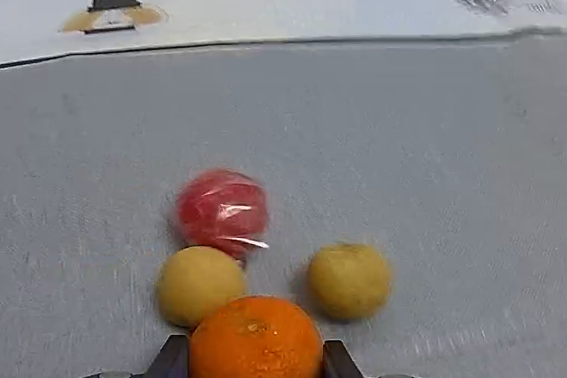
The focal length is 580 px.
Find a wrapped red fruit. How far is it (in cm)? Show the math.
Location: (223, 211)
Opposite edges: (177, 196), (267, 225)
Span in the image = √((267 − 177)² + (225 − 196)²) = 95 px
Physical span ≈ 3.1 cm
Depth = focal length × physical span / span in the image = 580 × 3.1 / 95 = 18.9 cm
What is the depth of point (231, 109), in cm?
26.1
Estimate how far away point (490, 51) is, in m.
0.32
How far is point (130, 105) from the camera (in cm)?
26.1
